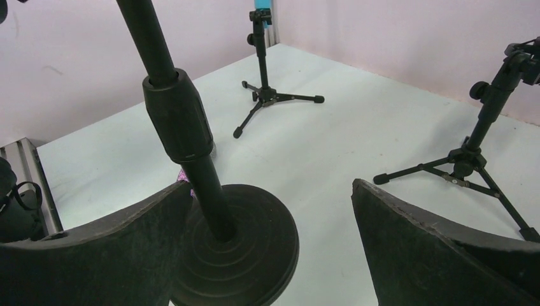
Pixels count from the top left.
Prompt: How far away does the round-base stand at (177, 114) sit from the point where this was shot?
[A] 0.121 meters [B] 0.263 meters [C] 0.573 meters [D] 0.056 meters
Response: A

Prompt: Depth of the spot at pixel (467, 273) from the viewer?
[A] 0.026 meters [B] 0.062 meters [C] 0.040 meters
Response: B

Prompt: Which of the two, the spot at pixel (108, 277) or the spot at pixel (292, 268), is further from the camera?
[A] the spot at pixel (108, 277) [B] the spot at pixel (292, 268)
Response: B

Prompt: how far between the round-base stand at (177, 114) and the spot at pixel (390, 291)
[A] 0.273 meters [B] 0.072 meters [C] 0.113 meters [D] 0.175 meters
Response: C

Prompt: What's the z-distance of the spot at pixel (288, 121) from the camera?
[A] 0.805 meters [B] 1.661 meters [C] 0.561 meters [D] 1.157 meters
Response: C

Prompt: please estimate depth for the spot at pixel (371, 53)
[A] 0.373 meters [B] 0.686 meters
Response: B

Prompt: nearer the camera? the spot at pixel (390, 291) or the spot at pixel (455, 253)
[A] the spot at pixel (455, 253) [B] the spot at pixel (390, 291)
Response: A

